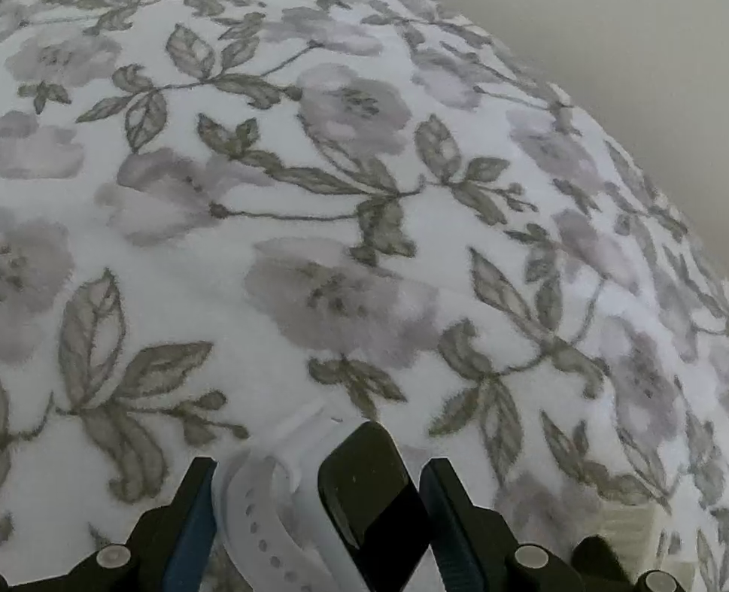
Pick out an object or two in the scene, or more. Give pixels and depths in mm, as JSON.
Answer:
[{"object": "white smartwatch", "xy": [380, 512], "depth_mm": 90}, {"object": "soft floral blanket", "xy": [94, 211], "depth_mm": 160}]

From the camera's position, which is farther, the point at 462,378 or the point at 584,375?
the point at 584,375

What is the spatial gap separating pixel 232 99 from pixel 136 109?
0.157 feet

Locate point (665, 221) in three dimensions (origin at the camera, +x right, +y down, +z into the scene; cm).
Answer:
(23.4, -6.4, 30.2)

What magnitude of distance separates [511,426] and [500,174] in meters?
0.141

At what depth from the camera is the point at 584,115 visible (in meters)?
0.325

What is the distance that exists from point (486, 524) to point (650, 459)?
17.5 cm

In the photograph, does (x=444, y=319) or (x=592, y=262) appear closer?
(x=444, y=319)

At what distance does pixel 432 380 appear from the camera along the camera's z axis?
176 mm

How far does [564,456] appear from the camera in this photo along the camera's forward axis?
0.181 m

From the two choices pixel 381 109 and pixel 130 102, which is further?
pixel 381 109

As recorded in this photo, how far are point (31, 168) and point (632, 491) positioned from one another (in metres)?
0.318

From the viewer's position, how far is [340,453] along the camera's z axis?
3.50 inches

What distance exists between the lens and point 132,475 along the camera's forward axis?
0.126 m

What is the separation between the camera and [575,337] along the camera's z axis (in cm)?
21.2

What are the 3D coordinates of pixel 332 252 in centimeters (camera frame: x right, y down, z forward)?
(-1.3, -1.8, 18.7)

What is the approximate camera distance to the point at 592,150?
303 millimetres

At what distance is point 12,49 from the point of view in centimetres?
18.9
